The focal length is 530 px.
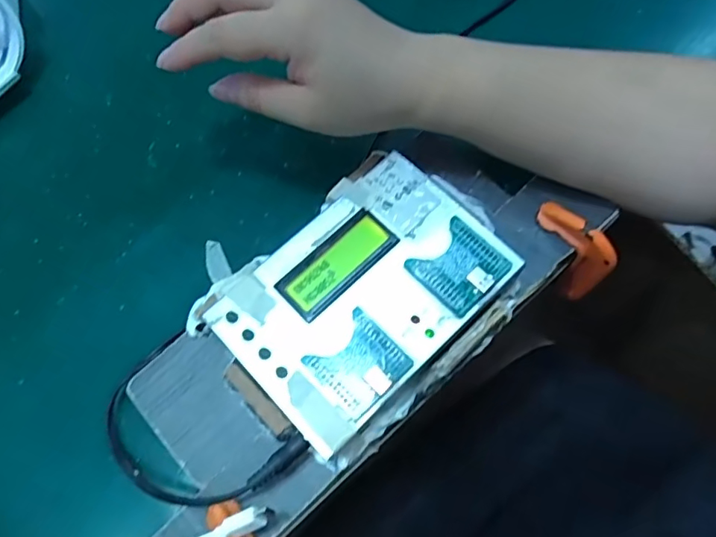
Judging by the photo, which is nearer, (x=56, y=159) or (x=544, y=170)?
(x=544, y=170)

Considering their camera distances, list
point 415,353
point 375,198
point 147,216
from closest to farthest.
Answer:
point 415,353
point 375,198
point 147,216

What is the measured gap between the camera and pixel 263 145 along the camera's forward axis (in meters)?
0.365

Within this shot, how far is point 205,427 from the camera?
0.927ft

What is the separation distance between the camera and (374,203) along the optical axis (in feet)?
0.969

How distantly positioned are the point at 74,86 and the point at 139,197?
11.9 centimetres

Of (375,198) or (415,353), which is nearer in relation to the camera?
(415,353)

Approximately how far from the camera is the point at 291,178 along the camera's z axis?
14.00 inches

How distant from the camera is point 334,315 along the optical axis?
27.2 cm

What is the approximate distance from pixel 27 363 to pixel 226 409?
0.441ft

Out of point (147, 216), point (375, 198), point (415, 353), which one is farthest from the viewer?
point (147, 216)

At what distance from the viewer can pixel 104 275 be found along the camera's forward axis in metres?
0.338

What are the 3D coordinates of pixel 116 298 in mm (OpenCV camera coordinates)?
(-151, 19, 331)

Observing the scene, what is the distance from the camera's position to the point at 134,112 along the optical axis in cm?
38.5

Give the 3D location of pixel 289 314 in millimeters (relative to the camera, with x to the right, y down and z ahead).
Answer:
(-35, 24, 275)

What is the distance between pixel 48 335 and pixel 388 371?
0.216m

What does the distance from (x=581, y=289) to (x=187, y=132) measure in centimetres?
28.8

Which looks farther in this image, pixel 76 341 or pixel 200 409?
pixel 76 341

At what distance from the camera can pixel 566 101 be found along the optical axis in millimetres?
286

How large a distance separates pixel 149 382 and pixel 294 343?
9.0 centimetres

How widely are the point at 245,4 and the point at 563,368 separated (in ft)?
1.282

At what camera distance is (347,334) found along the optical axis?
0.874 feet

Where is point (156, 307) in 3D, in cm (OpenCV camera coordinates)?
(-12.4, 2.4, 32.7)
